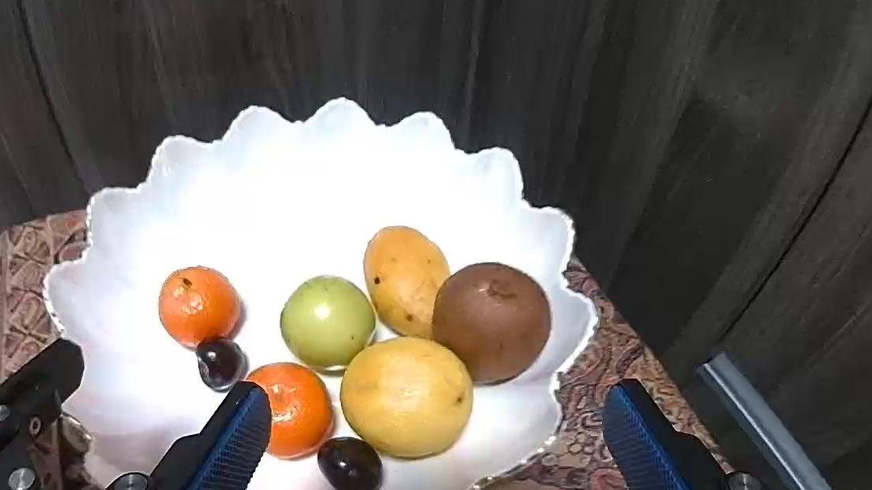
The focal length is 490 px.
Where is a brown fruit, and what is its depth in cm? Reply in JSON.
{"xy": [492, 322], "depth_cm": 20.1}
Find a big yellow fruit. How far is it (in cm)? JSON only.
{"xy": [408, 396], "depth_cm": 19.0}
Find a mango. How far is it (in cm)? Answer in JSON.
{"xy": [406, 279], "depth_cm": 25.7}
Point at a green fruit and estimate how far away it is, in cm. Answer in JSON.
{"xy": [327, 322], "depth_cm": 22.5}
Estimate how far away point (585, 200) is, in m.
0.424
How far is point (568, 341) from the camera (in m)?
0.212
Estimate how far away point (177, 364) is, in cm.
24.2
